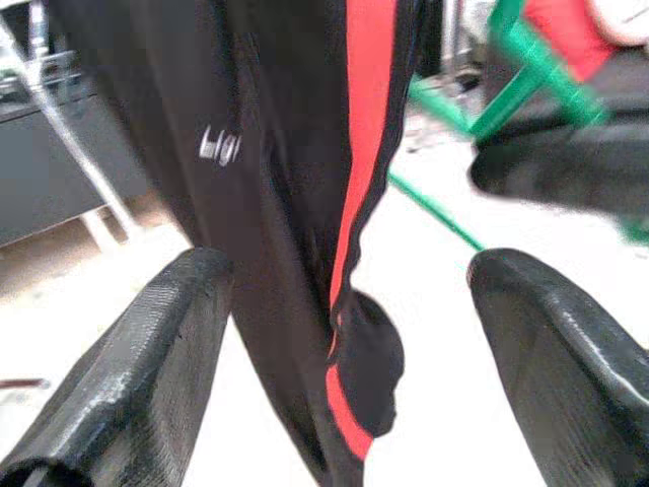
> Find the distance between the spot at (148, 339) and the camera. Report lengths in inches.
It's about 2.5 in away.
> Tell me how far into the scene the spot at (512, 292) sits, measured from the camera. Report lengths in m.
It's roughly 0.079 m from the lens.
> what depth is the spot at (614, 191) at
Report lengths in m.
The spot at (614, 191) sits about 0.118 m away.
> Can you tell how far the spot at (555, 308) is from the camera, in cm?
Roughly 6.9 cm from the viewpoint.
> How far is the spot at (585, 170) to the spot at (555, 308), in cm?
Looks like 7.2 cm.
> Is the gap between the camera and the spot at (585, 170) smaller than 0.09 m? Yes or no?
No
